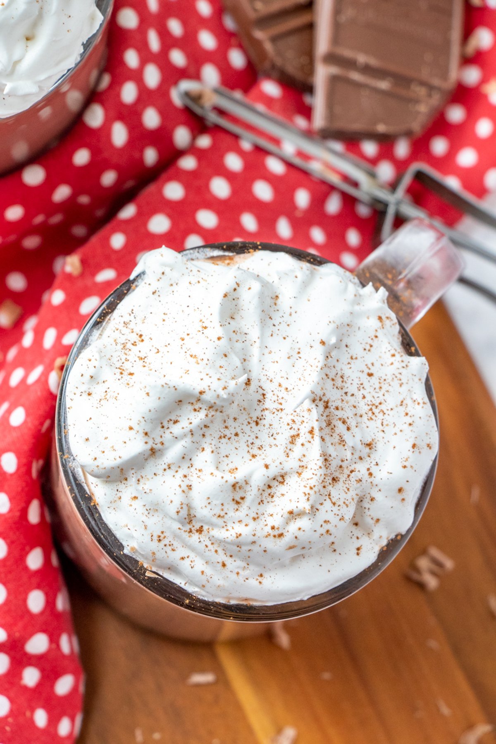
| lens-to-spot at [495, 144] distance | 12.0 in. |
| proximity winner the chocolate shaving at [430, 568] vs the glass mug handle | The glass mug handle. |
| the swirled whipped cream peak at [251, 423] distance from lens | 8.4 in. |
